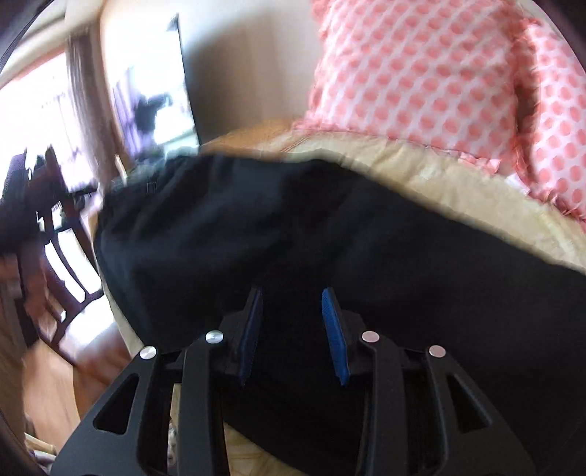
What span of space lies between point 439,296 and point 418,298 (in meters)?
0.016

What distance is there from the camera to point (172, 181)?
26.5 centimetres

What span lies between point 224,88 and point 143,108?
208.3 cm

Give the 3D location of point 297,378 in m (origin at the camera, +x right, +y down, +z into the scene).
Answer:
(0.002, 0.071, 0.099)

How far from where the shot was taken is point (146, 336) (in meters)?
0.119

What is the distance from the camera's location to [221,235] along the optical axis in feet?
0.610

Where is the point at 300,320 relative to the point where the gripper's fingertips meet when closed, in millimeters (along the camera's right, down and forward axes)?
(3, 11, -5)

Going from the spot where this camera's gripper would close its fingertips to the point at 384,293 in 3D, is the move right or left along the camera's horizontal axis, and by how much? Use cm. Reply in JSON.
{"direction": "right", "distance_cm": 5.5}

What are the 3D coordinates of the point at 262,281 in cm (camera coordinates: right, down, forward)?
(-2.1, 2.8, 14.8)

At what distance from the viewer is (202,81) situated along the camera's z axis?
75.3 cm

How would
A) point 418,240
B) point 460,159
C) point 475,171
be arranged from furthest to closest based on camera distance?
1. point 460,159
2. point 475,171
3. point 418,240

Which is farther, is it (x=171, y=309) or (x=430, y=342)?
(x=171, y=309)

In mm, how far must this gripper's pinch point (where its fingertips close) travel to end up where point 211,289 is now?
59

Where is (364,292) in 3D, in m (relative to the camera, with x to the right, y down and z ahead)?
(0.044, 0.033, 0.133)

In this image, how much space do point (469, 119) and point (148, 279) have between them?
1.587ft

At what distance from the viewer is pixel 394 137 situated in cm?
36.0

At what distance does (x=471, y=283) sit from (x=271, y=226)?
164mm

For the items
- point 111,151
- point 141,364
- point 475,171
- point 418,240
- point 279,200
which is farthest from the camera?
point 111,151

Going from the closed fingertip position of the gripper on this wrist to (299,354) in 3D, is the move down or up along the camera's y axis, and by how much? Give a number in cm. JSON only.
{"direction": "down", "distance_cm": 2.5}

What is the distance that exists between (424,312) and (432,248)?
0.055 metres

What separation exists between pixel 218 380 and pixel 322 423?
0.058m

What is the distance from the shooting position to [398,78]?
29.7 centimetres

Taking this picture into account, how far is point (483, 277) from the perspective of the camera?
11.8cm

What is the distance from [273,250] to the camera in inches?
6.61

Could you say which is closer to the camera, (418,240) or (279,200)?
(418,240)

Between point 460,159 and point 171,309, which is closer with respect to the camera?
point 171,309

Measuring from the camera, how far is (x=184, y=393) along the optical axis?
0.154ft
